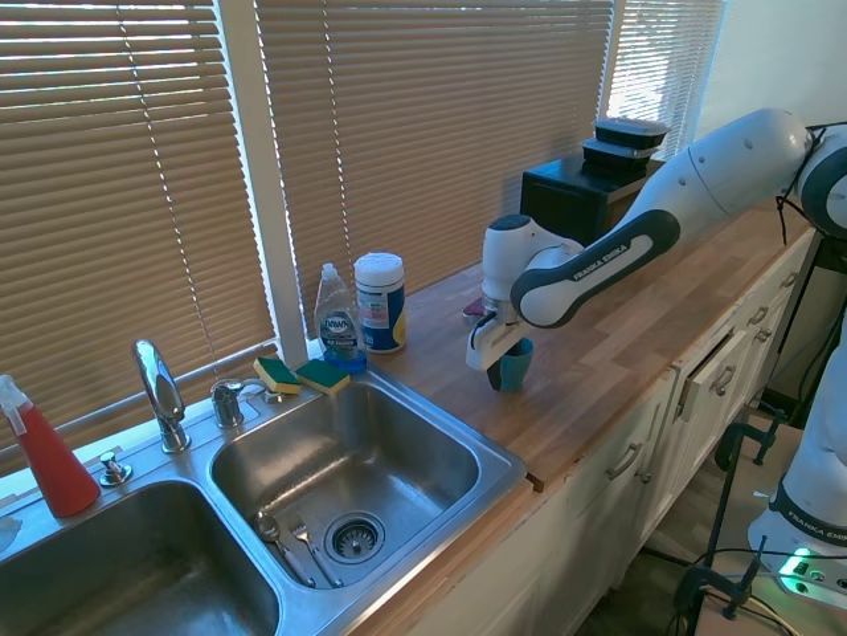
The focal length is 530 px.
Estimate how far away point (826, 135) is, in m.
0.633
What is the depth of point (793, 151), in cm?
62.2
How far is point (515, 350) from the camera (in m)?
1.040
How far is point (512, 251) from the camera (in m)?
0.860
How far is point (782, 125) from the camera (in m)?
0.621
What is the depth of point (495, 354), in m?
0.959
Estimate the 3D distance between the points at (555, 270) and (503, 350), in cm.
24.7
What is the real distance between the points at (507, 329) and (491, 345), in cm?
4.9
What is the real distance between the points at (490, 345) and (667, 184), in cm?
38.1
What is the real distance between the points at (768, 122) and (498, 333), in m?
0.487
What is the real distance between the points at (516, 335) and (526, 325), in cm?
3.2
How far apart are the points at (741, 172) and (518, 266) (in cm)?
33.7
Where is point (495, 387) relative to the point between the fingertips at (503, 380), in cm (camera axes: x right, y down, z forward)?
-1.9, 1.0, -2.6
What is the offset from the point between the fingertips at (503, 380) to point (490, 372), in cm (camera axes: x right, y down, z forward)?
-3.2, -2.1, -4.6
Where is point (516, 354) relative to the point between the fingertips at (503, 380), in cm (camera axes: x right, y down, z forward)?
2.2, -5.5, -2.4
